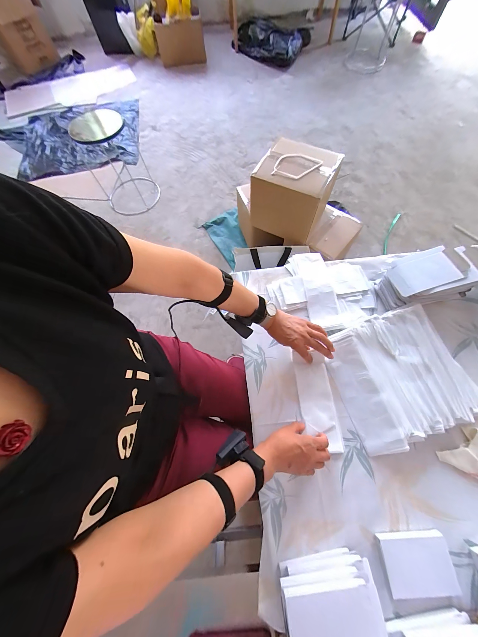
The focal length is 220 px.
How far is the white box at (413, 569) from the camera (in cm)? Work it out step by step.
Edges: (376, 533), (460, 595)
Actual size ~ 20.0 cm
Apparent size = sqrt((460 - 376)**2 + (595 - 533)**2) = 104 px
Distance = focal length * actual size / apparent size = 220 * 20.0 / 104 = 42.3 cm
